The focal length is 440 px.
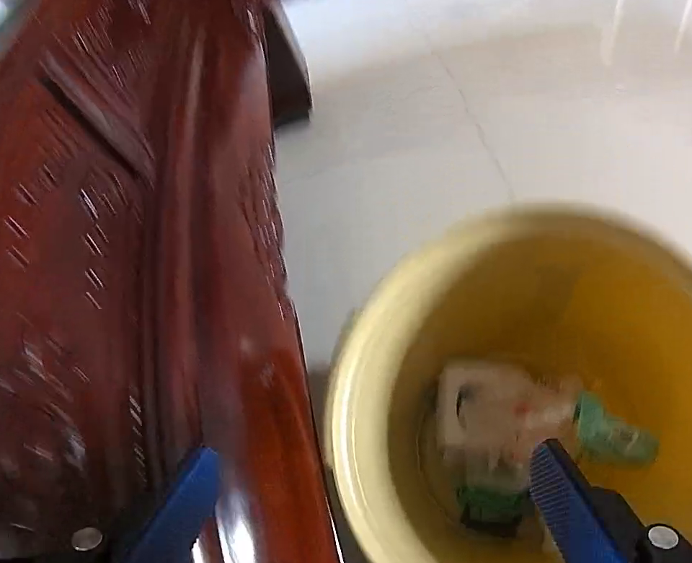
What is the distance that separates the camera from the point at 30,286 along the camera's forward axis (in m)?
0.120

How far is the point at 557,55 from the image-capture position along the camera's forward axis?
0.677m

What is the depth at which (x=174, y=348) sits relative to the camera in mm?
181

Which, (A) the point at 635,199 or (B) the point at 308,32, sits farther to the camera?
(B) the point at 308,32

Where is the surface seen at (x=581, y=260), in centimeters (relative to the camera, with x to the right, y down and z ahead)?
(17.2, -1.9, 29.4)

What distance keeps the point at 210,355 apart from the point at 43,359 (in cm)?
8.8

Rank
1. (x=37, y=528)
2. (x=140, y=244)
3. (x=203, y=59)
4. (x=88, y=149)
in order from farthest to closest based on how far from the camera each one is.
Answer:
(x=203, y=59)
(x=140, y=244)
(x=88, y=149)
(x=37, y=528)

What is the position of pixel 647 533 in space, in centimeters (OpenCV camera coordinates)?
(5.7, 4.6, 5.9)

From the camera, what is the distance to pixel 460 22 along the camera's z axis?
0.765 meters

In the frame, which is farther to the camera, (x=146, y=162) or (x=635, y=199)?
(x=635, y=199)

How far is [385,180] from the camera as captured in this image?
0.643 meters

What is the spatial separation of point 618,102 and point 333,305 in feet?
1.931

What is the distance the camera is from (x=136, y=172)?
8.12 inches

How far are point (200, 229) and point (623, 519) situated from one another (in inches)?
8.76

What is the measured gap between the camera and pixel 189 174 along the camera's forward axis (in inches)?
9.38

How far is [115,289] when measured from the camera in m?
0.169

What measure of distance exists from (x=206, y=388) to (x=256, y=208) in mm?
139

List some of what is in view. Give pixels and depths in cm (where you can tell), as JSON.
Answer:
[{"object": "yellow bin", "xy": [662, 310], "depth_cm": 26.8}, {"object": "green packet", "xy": [619, 436]}, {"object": "white wrapper", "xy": [475, 407]}, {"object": "carved red wooden table", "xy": [100, 281], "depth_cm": 16.0}]
